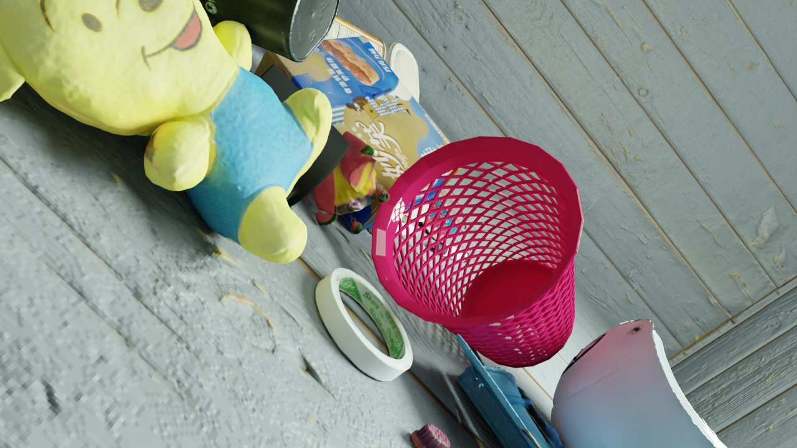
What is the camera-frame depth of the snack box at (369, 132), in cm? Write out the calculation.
Opposite edges: (280, 56), (353, 233)
Real size parallel to the image plane ~ 21.2 cm
Size in pixels = sqrt((353 - 280)**2 + (233 - 56)**2) = 191 px
Focal length ~ 570 px
Distance = focal length * real size / size in pixels = 570 * 21.2 / 191 = 63.3 cm
